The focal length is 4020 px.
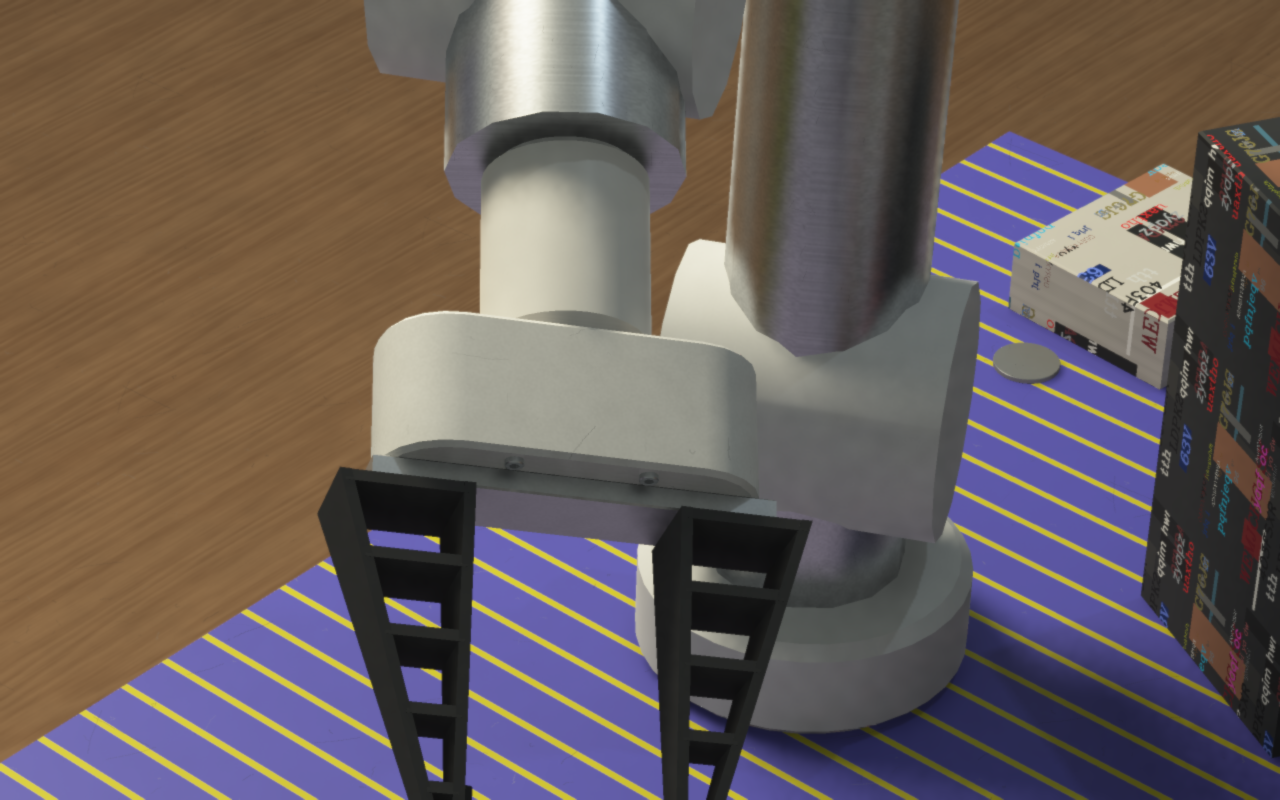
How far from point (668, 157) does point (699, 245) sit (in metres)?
0.20

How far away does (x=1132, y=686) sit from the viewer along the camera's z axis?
50.18 inches

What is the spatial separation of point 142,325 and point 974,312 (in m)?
1.56

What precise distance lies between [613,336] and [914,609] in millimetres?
279

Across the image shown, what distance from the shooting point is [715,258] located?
1.22m

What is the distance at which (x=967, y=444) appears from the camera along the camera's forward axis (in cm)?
138.4

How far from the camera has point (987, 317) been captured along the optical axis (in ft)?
4.76

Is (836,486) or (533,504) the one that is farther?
(836,486)

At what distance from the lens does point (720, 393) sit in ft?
3.27

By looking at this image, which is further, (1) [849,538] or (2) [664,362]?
(1) [849,538]

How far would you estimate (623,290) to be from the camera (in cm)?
100.4

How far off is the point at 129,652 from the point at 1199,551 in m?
1.27

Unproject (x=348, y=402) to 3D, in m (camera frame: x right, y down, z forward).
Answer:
(-0.193, 0.002, 2.667)

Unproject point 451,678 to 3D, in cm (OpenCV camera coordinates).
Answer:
(-4.5, 6.7, 96.3)

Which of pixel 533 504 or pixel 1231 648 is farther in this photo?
pixel 1231 648

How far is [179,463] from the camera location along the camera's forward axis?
102.50 inches

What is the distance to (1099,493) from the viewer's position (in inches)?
53.61
